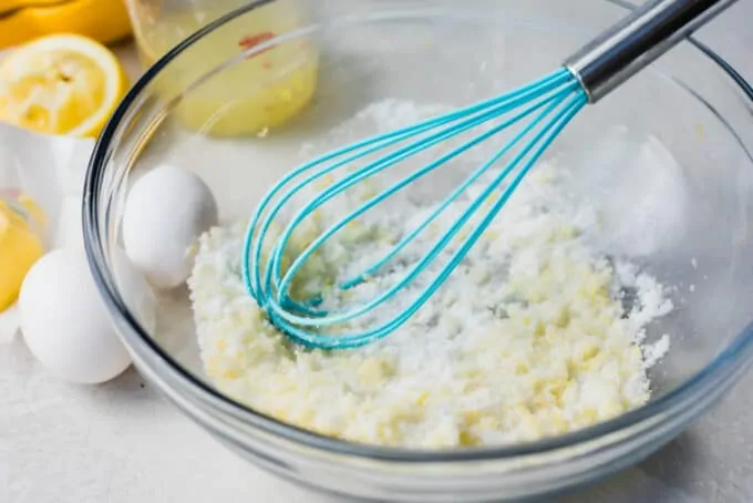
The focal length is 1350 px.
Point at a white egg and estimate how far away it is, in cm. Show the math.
Location: (79, 316)
Edges: (53, 252), (104, 380)
Span in pixels = √((104 - 53)² + (380 - 252)²) = 138 px
Real span ≈ 4.9 cm
Distance from the camera = focal length · real span / span in pixels = 1350 · 4.9 / 138 = 47.9 cm
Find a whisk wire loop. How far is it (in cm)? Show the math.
Location: (319, 319)
Edges: (266, 309), (578, 86)
Span in pixels = √((578 - 266)² + (309 - 86)²) = 384 px
Real span ≈ 13.7 cm
Distance from the camera = focal length · real span / span in pixels = 1350 · 13.7 / 384 = 48.2 cm
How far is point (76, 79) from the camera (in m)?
0.57
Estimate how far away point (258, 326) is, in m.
0.48
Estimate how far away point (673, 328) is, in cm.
49.7
